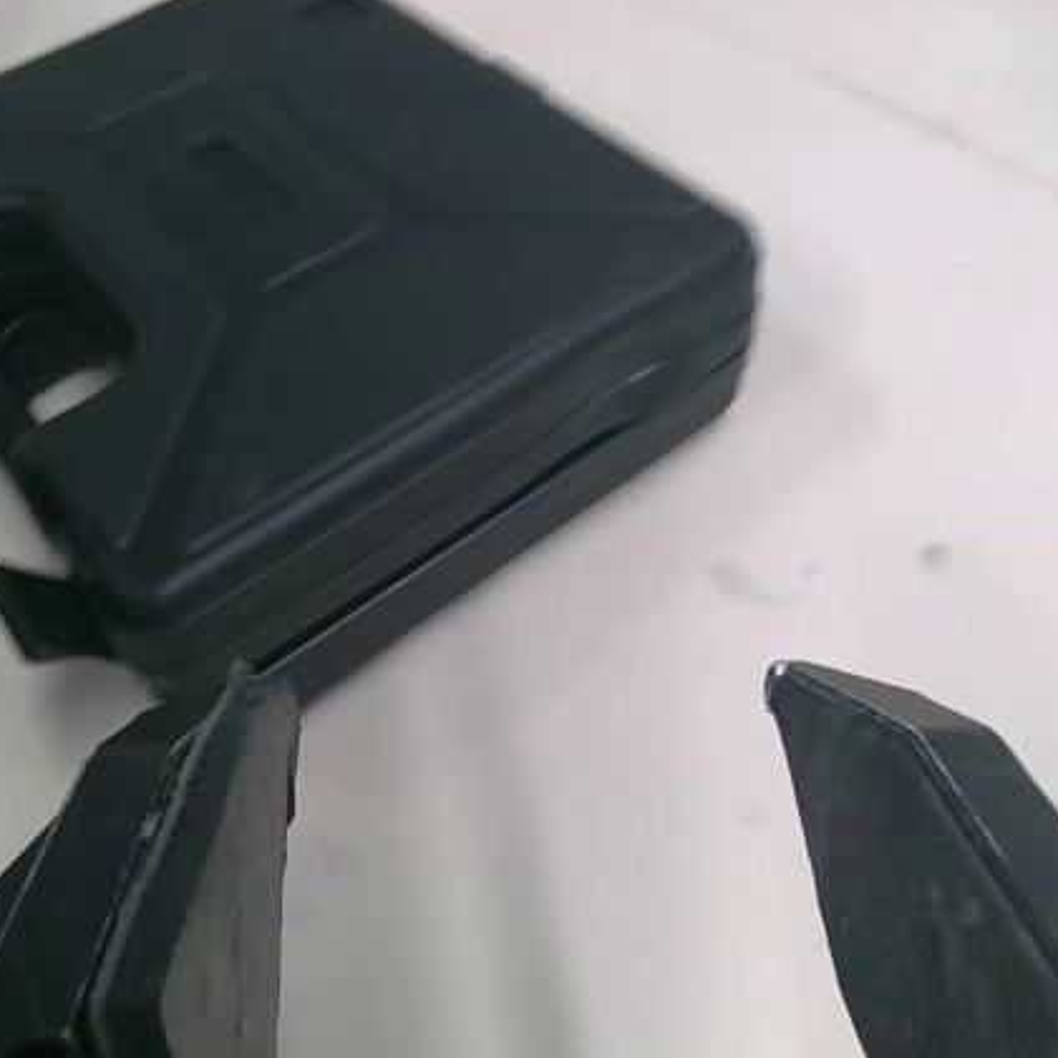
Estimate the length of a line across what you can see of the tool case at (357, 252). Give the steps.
Physical size ≈ 16.2 cm
Opposite edges: (1, 462), (579, 123)
Size in pixels = √((579 − 1)² + (462 − 123)²) = 670 px
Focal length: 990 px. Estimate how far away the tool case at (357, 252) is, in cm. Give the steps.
Distance = focal length × physical size ÷ size in pixels = 990 × 16.2 ÷ 670 = 23.9 cm
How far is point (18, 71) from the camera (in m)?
0.29
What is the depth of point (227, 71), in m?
0.28
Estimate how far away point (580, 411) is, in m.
0.22
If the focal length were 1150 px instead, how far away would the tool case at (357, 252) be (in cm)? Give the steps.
Distance = focal length × physical size ÷ size in pixels = 1150 × 16.2 ÷ 670 = 27.8 cm
